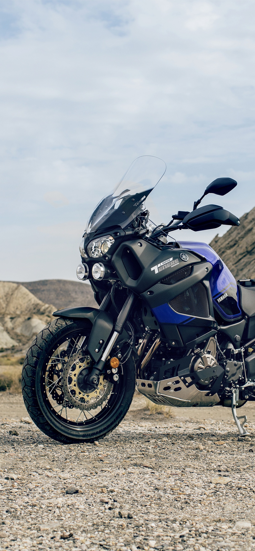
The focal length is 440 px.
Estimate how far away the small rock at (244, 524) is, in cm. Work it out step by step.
Edges: (234, 525), (251, 525)
Actual size: about 10.2 cm
Size in pixels = 251 - 234 = 17 px
Distance = focal length * actual size / size in pixels = 440 * 10.2 / 17 = 264.0 cm
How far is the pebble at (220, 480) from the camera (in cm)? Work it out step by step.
Edges: (211, 480), (231, 480)
Actual size: about 15.8 cm
Size in pixels = 231 - 211 = 20 px
Distance = focal length * actual size / size in pixels = 440 * 15.8 / 20 = 347.6 cm
